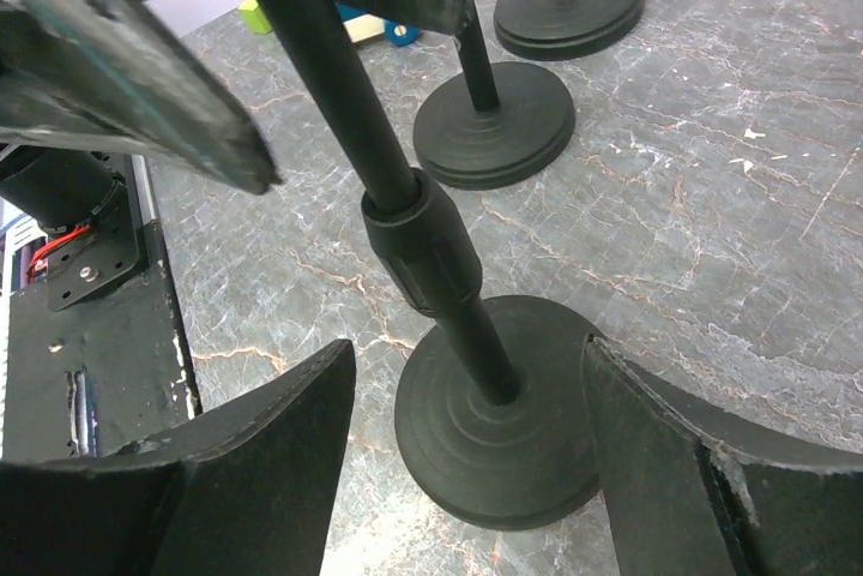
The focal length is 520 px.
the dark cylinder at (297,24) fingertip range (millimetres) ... 92
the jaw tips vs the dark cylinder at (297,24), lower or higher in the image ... lower
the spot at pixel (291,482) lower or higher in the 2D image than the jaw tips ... lower
